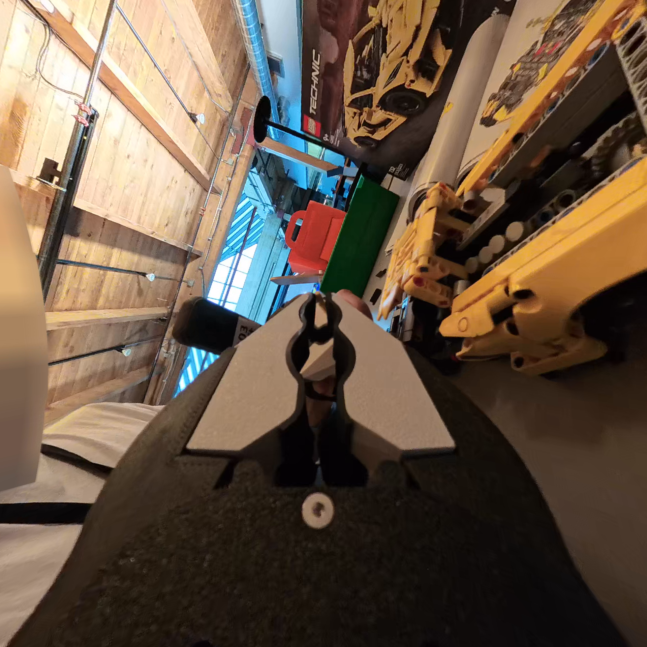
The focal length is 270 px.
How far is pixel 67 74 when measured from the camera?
2373 millimetres

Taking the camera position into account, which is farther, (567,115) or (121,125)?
(121,125)

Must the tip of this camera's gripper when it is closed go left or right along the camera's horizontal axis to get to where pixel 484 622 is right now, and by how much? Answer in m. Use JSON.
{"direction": "right", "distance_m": 0.023}

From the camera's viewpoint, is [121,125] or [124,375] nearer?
[121,125]

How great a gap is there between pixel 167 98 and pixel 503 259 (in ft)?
16.295

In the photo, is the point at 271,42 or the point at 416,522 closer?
the point at 416,522

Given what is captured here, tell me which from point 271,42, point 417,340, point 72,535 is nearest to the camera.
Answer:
point 417,340

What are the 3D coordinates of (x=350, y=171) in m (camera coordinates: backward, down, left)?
(-3.579, -2.001, -0.358)

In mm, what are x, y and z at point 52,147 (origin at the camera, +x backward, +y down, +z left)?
(-2460, -1599, 2454)

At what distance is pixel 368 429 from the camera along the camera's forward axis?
68mm

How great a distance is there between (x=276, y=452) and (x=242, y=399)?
1.7 centimetres

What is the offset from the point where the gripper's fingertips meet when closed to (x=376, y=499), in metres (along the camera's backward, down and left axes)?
(0.101, 0.048, -0.011)

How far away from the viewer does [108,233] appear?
3400 mm

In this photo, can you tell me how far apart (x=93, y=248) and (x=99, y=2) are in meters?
2.263

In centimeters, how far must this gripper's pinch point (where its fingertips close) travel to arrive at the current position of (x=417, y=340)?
6.8

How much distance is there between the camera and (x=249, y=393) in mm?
78

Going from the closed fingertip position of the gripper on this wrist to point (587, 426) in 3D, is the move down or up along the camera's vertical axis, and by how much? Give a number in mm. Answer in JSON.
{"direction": "down", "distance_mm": 52}

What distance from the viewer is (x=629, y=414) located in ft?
0.287

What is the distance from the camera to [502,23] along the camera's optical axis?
0.923 ft

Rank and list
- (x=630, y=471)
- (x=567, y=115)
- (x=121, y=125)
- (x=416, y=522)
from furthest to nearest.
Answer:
(x=121, y=125) > (x=567, y=115) > (x=630, y=471) > (x=416, y=522)

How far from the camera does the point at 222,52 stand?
4.248 meters

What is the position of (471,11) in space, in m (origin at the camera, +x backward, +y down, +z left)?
(-0.319, -0.367, -0.174)

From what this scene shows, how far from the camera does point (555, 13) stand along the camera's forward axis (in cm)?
20.1

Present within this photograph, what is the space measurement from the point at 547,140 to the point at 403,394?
0.426 feet

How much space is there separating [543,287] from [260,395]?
91mm

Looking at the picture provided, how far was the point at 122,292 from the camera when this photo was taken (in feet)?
13.078

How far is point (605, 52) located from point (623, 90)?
1.5 centimetres
